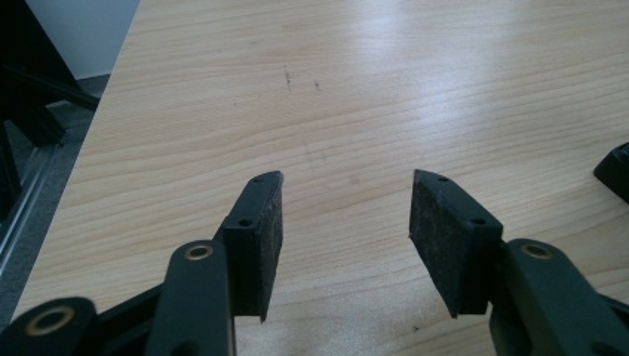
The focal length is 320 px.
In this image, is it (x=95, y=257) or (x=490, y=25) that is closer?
(x=95, y=257)

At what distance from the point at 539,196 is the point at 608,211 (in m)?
0.030

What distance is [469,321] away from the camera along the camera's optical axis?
0.125 metres

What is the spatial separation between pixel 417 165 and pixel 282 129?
0.088 metres

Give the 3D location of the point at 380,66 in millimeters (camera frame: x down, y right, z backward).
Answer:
(-90, 54, -259)

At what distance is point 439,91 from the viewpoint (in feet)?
0.756

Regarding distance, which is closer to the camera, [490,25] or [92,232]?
[92,232]

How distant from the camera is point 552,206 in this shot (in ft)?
0.519

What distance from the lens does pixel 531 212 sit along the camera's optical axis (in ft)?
0.515

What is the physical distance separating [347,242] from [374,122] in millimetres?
92

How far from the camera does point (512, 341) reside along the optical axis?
0.216 feet

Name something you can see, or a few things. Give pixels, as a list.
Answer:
- stapler (614, 171)

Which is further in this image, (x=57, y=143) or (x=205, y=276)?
(x=57, y=143)

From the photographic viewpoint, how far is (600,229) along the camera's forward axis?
14.8cm

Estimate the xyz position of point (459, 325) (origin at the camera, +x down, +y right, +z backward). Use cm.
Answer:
(5.8, 5.7, -12.4)

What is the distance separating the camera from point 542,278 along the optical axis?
60mm

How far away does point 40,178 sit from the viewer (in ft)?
3.504

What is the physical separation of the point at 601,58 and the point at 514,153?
0.473ft
